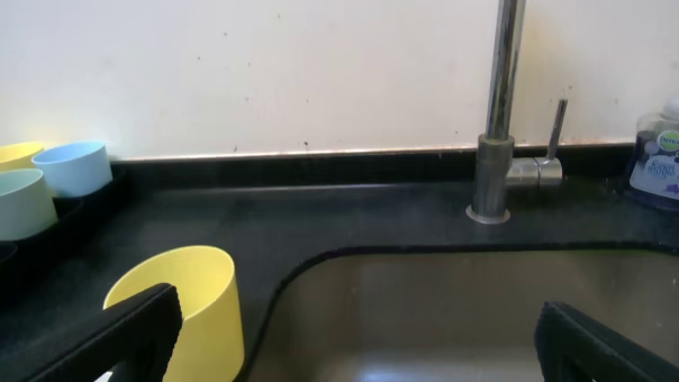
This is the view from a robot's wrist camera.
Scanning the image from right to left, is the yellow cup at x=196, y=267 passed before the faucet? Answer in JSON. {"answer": "no"}
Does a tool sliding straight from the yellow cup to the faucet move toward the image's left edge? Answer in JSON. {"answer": "no"}
